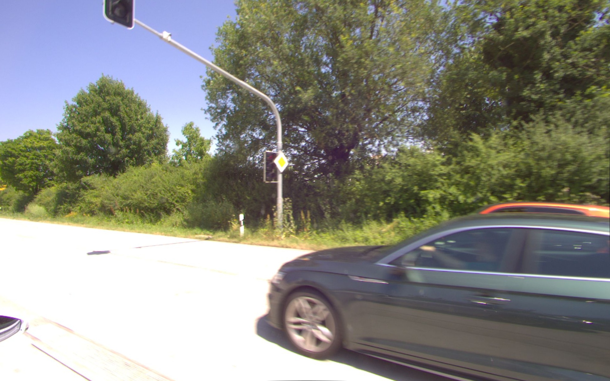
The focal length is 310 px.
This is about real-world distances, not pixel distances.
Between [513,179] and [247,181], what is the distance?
1370 cm

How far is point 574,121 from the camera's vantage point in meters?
10.8

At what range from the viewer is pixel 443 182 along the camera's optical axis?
40.0ft

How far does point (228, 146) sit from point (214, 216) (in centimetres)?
371

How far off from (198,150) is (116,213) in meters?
7.25

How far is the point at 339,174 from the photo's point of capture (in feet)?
58.0

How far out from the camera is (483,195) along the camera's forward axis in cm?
1097

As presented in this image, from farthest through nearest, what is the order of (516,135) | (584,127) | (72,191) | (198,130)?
(72,191) > (198,130) > (516,135) > (584,127)

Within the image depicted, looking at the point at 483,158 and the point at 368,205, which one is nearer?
the point at 483,158

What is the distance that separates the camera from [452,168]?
11783 millimetres

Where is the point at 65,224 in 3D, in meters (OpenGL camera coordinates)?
(-15.77, -1.80, -20.53)

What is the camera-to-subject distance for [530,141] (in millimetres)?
11223

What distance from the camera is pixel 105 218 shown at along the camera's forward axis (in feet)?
78.1

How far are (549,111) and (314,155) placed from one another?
10.1 metres

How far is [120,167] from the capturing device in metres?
30.7

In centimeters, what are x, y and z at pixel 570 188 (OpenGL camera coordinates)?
(822, 24, -965)

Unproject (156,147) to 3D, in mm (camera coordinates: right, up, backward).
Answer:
(-16150, 5061, -33909)

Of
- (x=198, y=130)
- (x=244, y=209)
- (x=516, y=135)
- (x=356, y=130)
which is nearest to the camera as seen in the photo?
(x=516, y=135)

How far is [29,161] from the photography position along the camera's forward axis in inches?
1644

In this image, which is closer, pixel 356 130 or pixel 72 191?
pixel 356 130

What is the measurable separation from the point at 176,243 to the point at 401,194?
29.2 ft

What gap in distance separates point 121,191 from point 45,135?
114 ft

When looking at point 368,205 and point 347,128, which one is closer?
point 368,205
